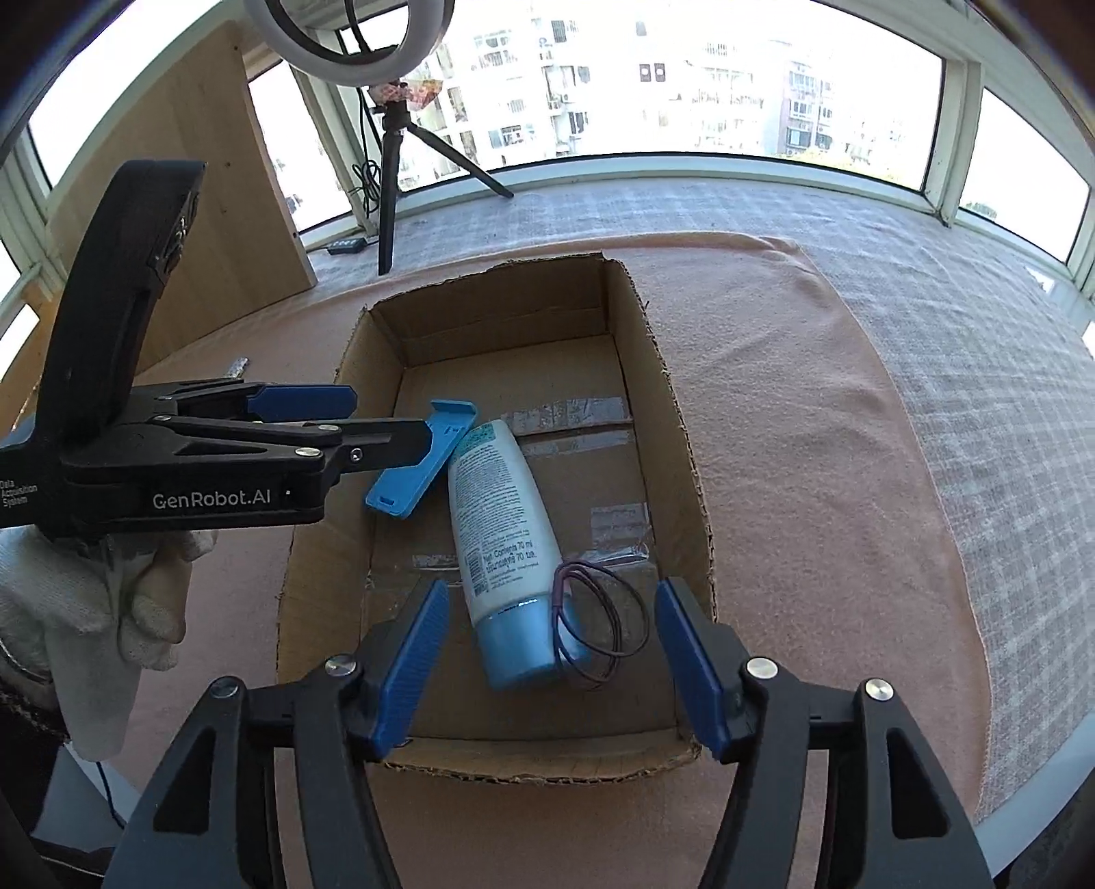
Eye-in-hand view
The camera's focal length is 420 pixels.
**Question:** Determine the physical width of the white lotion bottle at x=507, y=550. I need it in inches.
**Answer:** Approximately 1.7 in.

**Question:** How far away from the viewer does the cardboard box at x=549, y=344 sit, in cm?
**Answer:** Approximately 28.0 cm.

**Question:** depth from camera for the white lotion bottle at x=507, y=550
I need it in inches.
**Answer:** Approximately 6.9 in.

